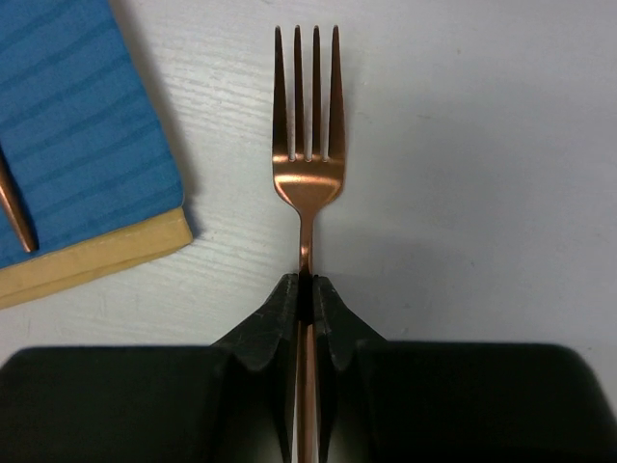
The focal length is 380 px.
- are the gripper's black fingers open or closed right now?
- they're closed together around the fork's handle.
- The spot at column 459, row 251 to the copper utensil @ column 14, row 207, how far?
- Roughly 17.1 cm in a straight line.
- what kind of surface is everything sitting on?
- a plain whitish surface
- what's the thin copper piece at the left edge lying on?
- it's lying on the blue fabric-looking thing with the tan edge.
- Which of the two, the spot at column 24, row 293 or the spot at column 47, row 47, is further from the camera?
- The spot at column 24, row 293, it's more distant.
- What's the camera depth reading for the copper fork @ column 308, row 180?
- 13.6 cm.
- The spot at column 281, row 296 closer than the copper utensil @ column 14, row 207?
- Yes
